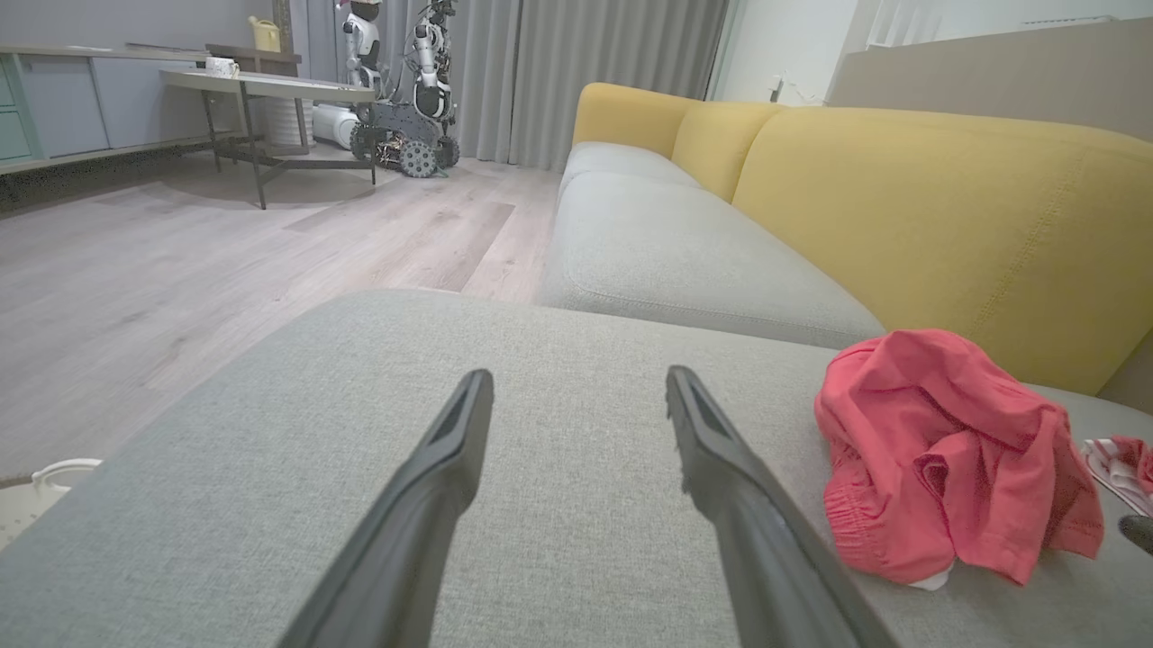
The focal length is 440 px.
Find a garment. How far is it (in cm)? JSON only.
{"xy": [962, 482], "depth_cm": 23.6}
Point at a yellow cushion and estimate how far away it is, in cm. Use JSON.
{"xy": [722, 124], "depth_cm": 179.5}
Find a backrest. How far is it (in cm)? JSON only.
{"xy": [970, 217], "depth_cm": 63.9}
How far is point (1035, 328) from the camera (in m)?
0.60
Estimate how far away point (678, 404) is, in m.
0.10
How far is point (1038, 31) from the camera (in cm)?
85.5
